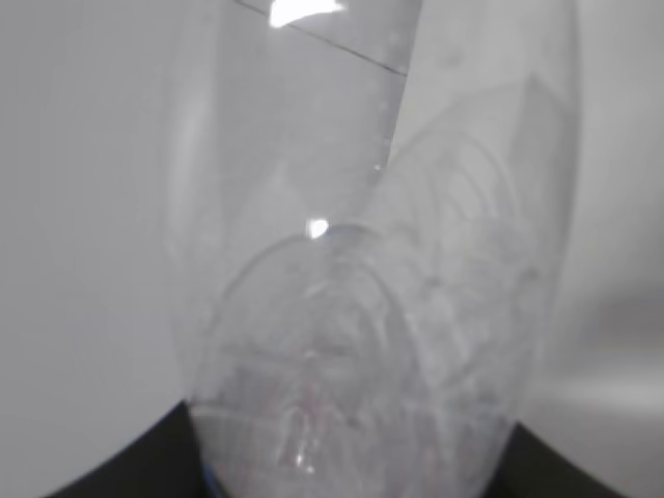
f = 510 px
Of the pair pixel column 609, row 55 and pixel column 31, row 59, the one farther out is pixel column 31, row 59.
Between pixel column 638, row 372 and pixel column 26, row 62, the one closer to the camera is pixel column 638, row 372.
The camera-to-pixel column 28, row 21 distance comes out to 30 cm.
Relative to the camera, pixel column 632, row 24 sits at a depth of 19 cm.
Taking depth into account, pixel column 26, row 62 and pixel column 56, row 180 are 7 cm apart.
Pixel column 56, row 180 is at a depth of 30 cm.
